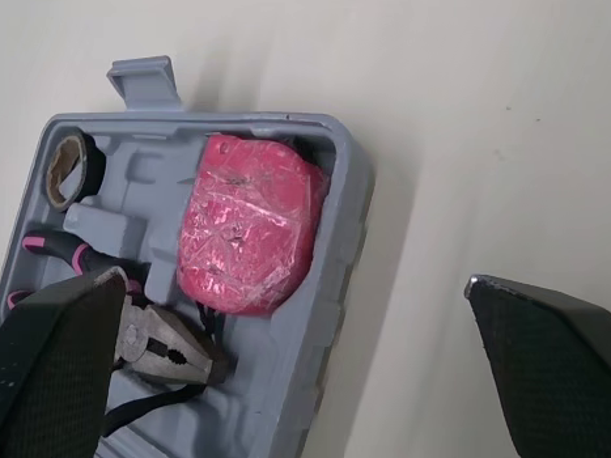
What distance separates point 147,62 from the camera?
0.624 feet

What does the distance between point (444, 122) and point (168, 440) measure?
0.455ft

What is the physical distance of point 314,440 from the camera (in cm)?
15.4

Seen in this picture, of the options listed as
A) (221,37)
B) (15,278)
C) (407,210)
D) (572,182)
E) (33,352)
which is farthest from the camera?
(15,278)

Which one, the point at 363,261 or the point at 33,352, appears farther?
the point at 363,261

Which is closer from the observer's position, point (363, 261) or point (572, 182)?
point (572, 182)

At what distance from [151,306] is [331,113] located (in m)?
0.10

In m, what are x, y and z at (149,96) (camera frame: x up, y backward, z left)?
(0.054, -0.206, 0.063)

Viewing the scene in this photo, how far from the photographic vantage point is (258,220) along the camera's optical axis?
16.3 centimetres

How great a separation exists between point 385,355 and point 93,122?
0.594ft

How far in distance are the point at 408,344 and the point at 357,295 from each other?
22 mm

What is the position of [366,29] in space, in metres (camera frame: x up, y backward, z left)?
(0.066, -0.174, -0.020)

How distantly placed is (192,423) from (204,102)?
13.0 centimetres

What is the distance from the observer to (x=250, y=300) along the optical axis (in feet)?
0.52

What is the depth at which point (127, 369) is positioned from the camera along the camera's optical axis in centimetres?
19.2

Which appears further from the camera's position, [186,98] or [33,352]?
[186,98]

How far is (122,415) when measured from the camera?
0.16 meters

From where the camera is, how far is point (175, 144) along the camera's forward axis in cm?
22.2

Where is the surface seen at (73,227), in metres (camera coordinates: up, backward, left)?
(0.001, -0.237, 0.111)

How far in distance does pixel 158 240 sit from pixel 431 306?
4.56 inches

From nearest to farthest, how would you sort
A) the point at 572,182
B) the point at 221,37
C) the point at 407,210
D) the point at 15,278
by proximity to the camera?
1. the point at 572,182
2. the point at 407,210
3. the point at 221,37
4. the point at 15,278

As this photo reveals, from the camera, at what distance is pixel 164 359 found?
6.95 inches

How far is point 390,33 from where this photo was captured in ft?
0.55
